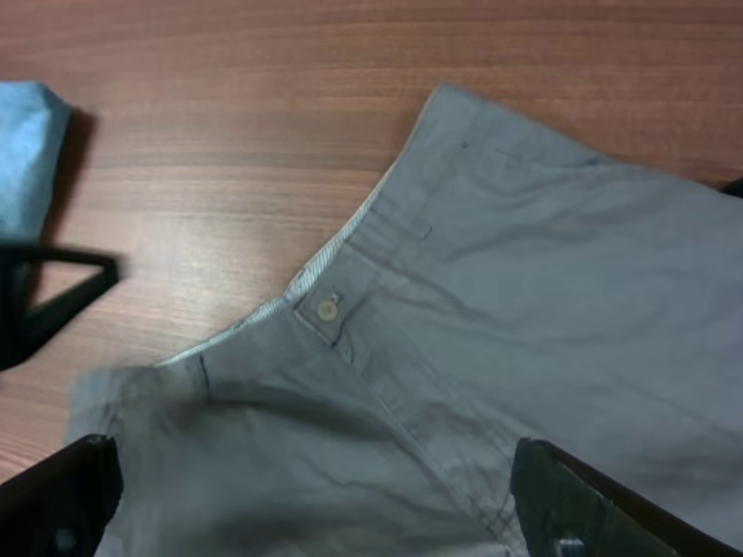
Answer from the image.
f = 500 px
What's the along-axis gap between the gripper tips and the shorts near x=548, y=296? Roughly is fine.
23 centimeters
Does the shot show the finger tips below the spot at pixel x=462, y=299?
Yes
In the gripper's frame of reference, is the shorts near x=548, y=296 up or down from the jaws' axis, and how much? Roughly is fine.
Down by 8 centimeters
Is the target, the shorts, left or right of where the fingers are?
Right
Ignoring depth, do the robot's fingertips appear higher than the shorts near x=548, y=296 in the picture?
No
